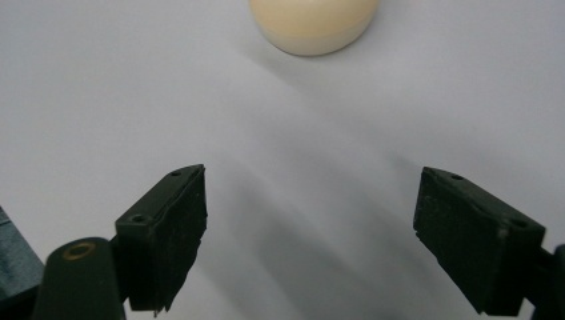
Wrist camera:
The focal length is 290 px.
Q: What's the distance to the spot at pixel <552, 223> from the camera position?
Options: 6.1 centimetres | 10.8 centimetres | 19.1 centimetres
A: 10.8 centimetres
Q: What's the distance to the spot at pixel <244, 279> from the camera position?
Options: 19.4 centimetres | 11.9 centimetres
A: 11.9 centimetres
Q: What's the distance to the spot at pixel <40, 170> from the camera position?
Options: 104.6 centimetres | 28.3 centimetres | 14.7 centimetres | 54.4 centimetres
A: 14.7 centimetres
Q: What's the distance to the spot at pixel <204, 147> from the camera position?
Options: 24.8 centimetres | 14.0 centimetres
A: 14.0 centimetres
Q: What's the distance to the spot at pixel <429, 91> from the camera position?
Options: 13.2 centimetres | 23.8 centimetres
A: 13.2 centimetres
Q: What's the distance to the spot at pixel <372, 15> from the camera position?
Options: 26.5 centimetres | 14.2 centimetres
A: 14.2 centimetres
